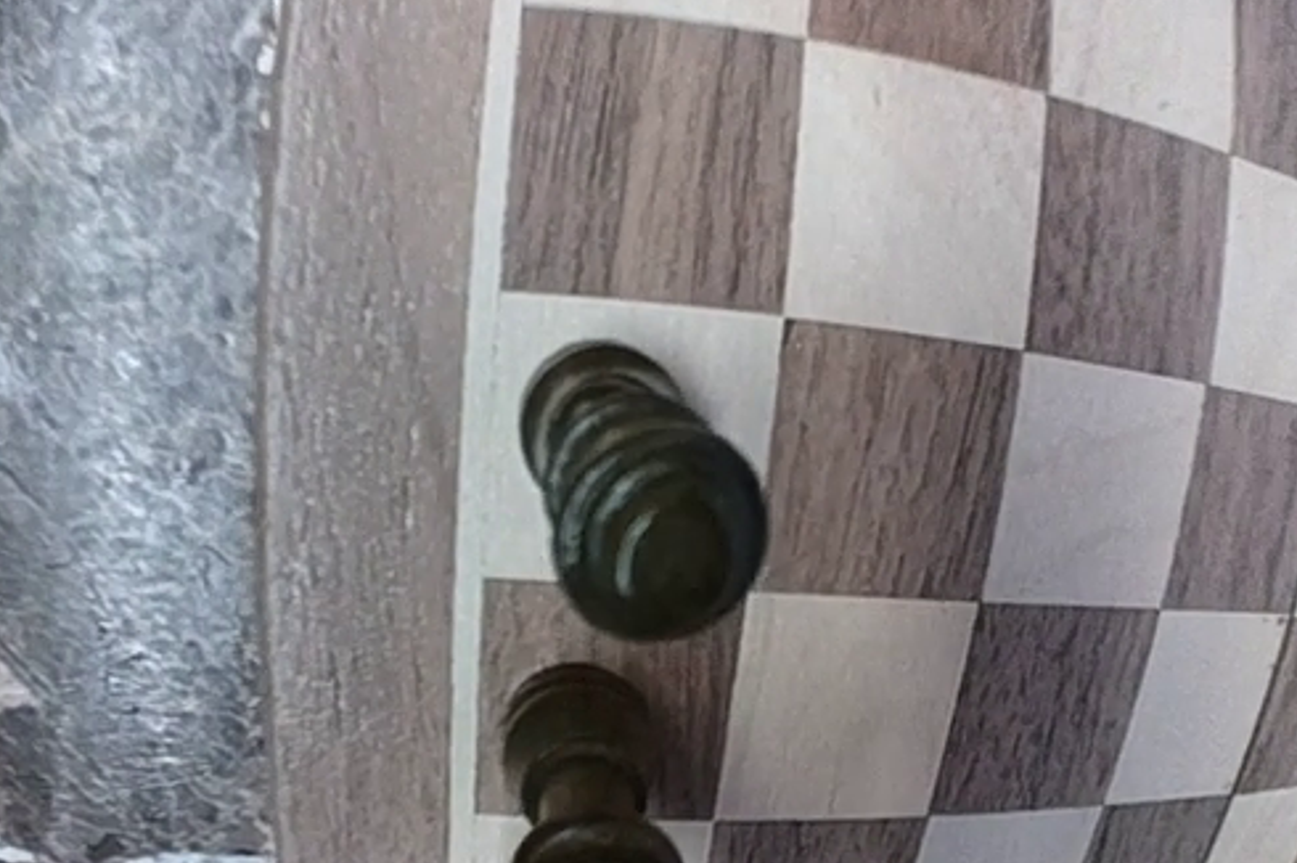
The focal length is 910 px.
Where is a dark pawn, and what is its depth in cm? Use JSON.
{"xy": [655, 504], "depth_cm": 4.9}
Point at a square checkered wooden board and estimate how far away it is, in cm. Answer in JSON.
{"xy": [1033, 231], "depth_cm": 9.0}
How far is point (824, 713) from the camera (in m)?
0.106
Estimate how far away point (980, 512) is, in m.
0.100
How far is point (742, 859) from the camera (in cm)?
11.2
